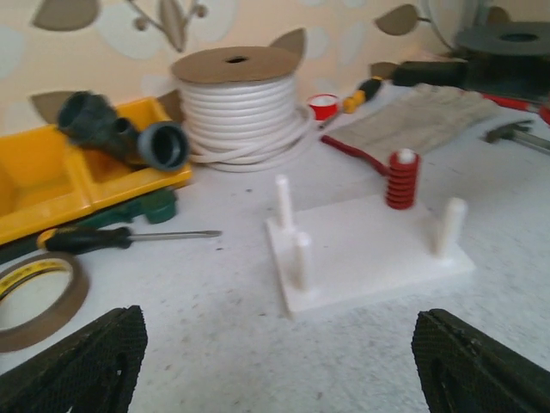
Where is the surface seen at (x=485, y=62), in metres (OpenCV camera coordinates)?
(0.343, -0.247, 0.553)

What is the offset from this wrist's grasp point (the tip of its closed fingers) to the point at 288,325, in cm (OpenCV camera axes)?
(0.6, 6.1, 18.0)

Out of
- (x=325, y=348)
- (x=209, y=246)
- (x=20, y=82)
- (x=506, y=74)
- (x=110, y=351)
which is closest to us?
(x=110, y=351)

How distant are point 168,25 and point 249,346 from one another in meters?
0.445

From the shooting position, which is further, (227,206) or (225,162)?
(225,162)

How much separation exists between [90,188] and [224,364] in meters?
0.250

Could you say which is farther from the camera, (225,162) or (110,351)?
(225,162)

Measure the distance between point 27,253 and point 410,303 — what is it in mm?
402

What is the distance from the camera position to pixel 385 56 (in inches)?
25.58

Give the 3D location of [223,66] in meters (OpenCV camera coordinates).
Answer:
(-0.075, -0.190, 0.441)

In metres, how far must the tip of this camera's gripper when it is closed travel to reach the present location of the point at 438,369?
0.044

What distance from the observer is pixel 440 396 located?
0.088 metres

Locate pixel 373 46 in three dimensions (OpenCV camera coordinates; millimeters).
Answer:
(175, -308, 626)

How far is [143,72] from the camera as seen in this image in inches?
19.43

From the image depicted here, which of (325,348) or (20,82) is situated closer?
(325,348)

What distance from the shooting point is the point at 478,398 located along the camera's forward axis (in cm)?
7.4

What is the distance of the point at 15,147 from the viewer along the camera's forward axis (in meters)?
0.469

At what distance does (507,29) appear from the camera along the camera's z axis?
0.590 metres

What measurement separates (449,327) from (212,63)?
45.6 centimetres

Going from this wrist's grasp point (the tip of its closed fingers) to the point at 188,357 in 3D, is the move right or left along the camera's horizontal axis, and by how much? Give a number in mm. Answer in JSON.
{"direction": "left", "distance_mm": 74}

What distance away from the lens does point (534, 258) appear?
0.951 ft

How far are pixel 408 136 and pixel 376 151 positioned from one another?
0.053m

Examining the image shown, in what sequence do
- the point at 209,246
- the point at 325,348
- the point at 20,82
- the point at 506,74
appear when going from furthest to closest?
1. the point at 506,74
2. the point at 20,82
3. the point at 209,246
4. the point at 325,348

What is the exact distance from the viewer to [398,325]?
262mm

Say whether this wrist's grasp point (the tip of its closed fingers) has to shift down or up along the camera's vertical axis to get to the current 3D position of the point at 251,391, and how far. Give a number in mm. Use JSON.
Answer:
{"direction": "down", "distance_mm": 96}

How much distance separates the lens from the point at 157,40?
0.477m

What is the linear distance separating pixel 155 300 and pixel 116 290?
1.90 inches
